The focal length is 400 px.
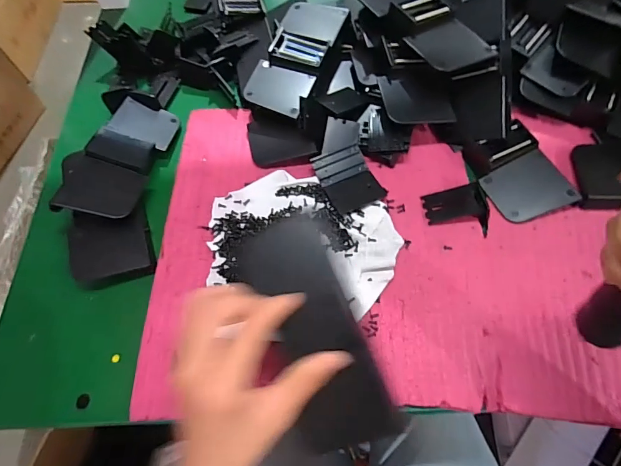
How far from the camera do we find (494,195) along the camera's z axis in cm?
40.7

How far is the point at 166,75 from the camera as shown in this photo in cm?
50.1

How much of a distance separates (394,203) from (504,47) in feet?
0.630

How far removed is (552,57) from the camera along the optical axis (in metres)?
0.421

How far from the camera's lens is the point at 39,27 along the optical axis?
1706 millimetres

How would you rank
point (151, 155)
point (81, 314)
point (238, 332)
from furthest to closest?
point (151, 155)
point (81, 314)
point (238, 332)

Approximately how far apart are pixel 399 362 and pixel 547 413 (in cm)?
11.7

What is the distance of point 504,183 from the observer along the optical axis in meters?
0.407

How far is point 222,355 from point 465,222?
10.65 inches

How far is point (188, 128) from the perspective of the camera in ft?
1.525

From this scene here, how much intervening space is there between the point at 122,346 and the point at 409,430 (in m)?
0.394

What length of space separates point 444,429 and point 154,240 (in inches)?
17.49

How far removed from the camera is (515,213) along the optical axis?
39.6cm

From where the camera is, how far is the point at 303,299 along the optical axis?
0.946 feet

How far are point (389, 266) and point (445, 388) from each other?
0.110m

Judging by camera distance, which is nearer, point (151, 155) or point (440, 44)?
point (440, 44)

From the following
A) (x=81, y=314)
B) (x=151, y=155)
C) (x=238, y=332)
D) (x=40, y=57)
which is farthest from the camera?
(x=40, y=57)

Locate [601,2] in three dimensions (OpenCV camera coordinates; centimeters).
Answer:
(32.1, -25.6, 43.0)

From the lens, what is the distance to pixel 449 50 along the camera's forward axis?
393 mm

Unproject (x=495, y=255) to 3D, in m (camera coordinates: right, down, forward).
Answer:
(0.176, 0.020, 0.384)

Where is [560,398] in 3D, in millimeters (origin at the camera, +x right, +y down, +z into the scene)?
(199, 131, 329)

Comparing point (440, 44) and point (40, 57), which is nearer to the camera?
point (440, 44)

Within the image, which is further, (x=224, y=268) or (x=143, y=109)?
(x=143, y=109)
